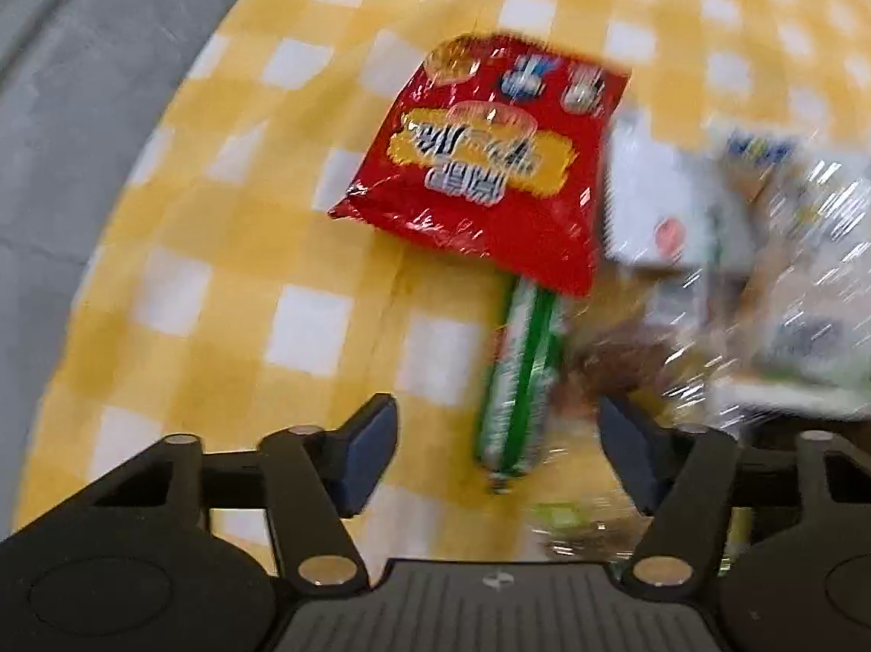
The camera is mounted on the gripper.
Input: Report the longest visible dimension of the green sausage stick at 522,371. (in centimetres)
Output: 6.9 cm.
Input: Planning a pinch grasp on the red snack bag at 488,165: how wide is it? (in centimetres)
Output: 8.2 cm.
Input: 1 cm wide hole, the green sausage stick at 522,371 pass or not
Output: No.
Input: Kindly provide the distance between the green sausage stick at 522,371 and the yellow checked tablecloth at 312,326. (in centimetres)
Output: 7.5 cm.
